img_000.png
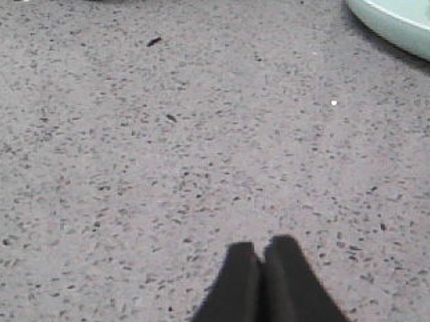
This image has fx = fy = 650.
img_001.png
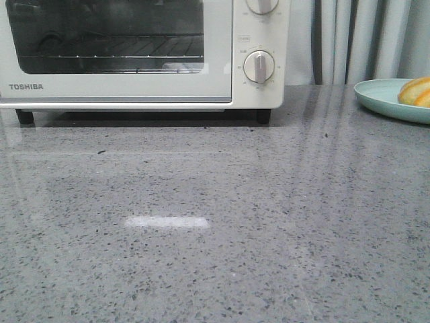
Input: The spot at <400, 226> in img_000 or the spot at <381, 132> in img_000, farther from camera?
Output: spot at <381, 132> in img_000
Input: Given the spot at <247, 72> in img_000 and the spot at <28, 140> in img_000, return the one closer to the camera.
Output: spot at <28, 140> in img_000
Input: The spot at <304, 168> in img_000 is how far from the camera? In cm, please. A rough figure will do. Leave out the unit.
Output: 25
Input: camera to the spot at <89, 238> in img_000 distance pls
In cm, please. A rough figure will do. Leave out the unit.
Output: 22
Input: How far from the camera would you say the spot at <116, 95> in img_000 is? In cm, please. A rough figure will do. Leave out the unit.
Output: 29
